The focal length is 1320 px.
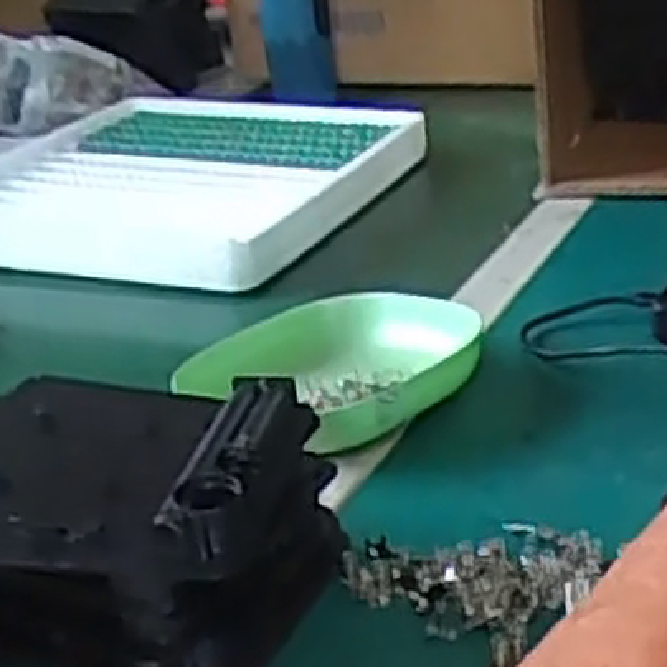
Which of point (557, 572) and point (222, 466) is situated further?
point (557, 572)

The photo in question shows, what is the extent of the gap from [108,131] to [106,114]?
0.036 m

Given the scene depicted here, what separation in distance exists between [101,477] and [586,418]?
0.246m

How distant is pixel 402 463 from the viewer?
23.81 inches

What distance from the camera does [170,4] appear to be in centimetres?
123.4

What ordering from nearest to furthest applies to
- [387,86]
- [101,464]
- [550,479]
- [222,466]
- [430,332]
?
[222,466], [101,464], [550,479], [430,332], [387,86]

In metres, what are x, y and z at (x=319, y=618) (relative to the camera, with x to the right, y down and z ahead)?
(-0.005, 0.108, 0.499)

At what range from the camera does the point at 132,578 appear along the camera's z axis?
43.1cm

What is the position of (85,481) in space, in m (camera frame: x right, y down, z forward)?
(-0.090, 0.054, 0.491)

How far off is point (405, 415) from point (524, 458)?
0.059 meters

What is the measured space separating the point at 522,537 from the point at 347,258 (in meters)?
0.409

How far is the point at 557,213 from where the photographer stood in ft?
2.965

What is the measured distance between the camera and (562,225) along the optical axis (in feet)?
2.941

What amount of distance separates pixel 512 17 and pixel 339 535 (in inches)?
32.55

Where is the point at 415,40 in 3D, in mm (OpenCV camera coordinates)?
(77, -272, 1243)

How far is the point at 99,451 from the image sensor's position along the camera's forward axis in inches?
20.03

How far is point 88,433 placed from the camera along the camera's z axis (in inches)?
20.30

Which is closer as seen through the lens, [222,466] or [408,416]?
[222,466]

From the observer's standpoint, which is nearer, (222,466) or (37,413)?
(222,466)

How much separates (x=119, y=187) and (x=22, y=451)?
1.687ft

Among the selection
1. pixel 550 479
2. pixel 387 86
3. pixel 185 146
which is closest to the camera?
pixel 550 479

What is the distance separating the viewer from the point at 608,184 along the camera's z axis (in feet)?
3.009

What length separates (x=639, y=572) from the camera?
29.0 cm
